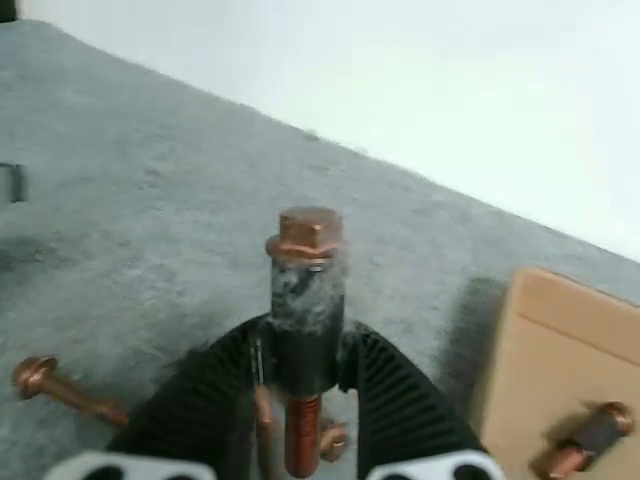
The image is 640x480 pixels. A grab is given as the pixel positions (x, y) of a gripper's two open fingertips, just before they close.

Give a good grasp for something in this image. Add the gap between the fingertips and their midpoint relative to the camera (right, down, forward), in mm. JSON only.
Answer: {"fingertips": [[33, 416], [65, 350]], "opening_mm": 38, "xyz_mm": [-134, 67, 214]}

